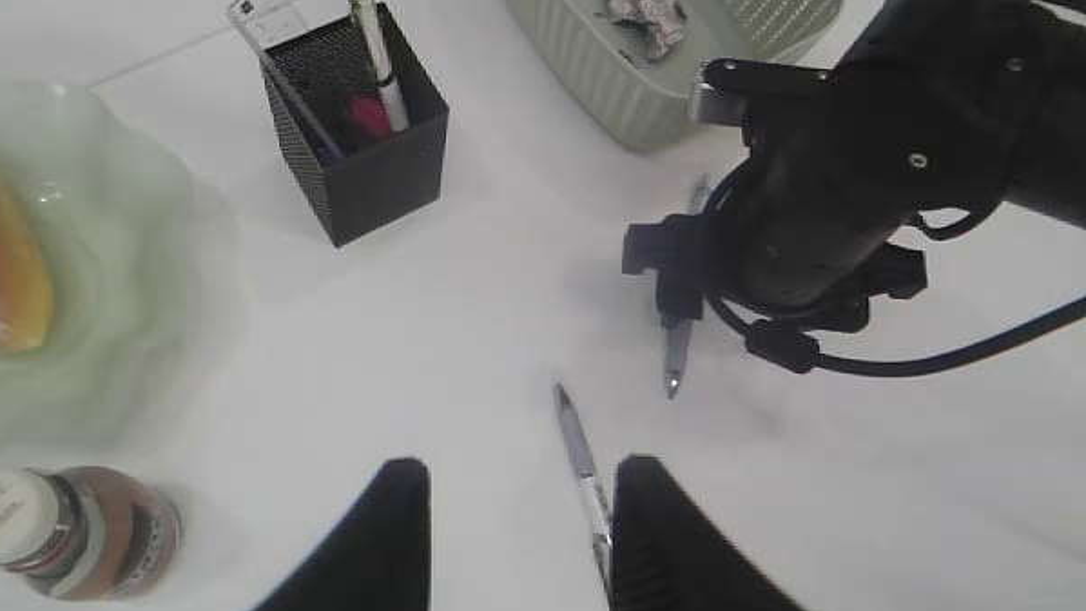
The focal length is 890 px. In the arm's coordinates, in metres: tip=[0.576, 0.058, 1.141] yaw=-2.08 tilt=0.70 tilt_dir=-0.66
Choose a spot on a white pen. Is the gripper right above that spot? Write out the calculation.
White pen: pixel (374, 46)
Where the gripper would land: (423, 574)
Gap right in the picture ≈ -0.039 m
Gap up in the picture ≈ 0.258 m
Picture right, in the arm's axes = (cos(yaw), sin(yaw)) = (cos(-2.08), sin(-2.08)) = (-0.487, -0.873)
Picture up, in the arm's axes = (-sin(yaw), cos(yaw)) = (0.873, -0.487)
Move = gap right × picture right + gap up × picture up = -0.039 × (-0.487, -0.873) + 0.258 × (0.873, -0.487) = (0.244, -0.092) m
Target = tip + move = (0.576, 0.058) + (0.244, -0.092) = (0.820, -0.034) m
Distance to move = √(0.244² + (-0.092)²) = 0.261 m
Lined up (within 0.02 m)? 0.261 ≥ 0.02, so no
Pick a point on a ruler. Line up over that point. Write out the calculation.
Ruler: pixel (269, 26)
Where the gripper would land: (423, 574)
Gap right in the picture ≈ -0.089 m
Gap up in the picture ≈ 0.252 m
Picture right, in the arm's axes = (cos(yaw), sin(yaw)) = (cos(-2.08), sin(-2.08)) = (-0.487, -0.873)
Picture up, in the arm's axes = (-sin(yaw), cos(yaw)) = (0.873, -0.487)
Move = gap right × picture right + gap up × picture up = -0.089 × (-0.487, -0.873) + 0.252 × (0.873, -0.487) = (0.263, -0.045) m
Target = tip + move = (0.576, 0.058) + (0.263, -0.045) = (0.839, 0.013) m
Distance to move = √(0.263² + (-0.045)²) = 0.267 m
Lined up already (within 0.02 m)? 0.267 ≥ 0.02, so no
